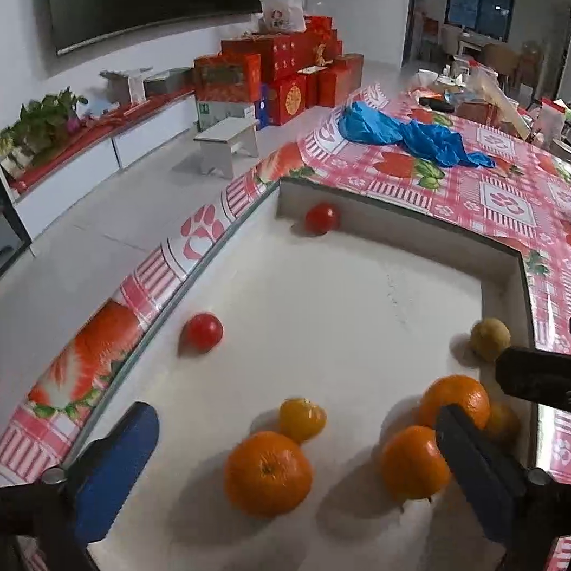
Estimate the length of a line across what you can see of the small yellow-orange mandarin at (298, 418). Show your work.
True size ≈ 2.4 cm
Edges: (279, 406), (320, 432)
Size in pixels = √((320 - 279)² + (432 - 406)²) = 49 px
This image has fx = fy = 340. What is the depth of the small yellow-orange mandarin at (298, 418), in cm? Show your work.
Depth = focal length × true size / size in pixels = 340 × 2.4 / 49 = 16.7 cm
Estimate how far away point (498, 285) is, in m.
0.24
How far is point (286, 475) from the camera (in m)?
0.12
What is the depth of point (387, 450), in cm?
14.0
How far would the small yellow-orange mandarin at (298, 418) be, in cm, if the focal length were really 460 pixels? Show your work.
Depth = focal length × true size / size in pixels = 460 × 2.4 / 49 = 22.5 cm
